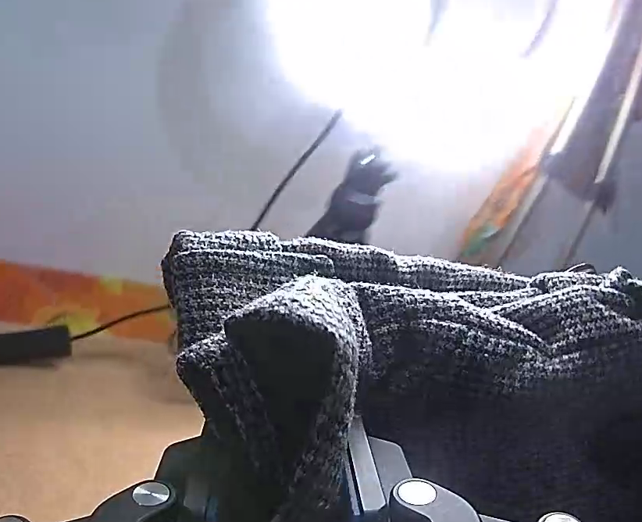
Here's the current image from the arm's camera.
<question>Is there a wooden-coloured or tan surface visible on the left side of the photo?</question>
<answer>Yes, a tan surface can be seen at the lower left.</answer>
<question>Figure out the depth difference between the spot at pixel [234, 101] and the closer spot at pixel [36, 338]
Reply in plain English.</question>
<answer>3 inches.</answer>
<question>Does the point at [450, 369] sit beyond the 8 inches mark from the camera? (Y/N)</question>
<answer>N.</answer>
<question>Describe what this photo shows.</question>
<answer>A bunched-up piece of black and grey textured fabric fills much of the foreground, with dark gripper parts below it at the bottom edge. Behind it are a pale wall, an orange patterned strip, a dark cable and a dark upright object. A bright white glare covers part of the top.</answer>
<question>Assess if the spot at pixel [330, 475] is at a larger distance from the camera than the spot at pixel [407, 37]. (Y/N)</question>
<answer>N.</answer>
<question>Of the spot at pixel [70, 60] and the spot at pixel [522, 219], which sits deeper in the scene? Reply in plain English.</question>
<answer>That would be the spot at pixel [522, 219].</answer>
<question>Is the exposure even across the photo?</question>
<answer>No, a very bright glare washes out the upper part of the photo while parts of the foreground are dark.</answer>
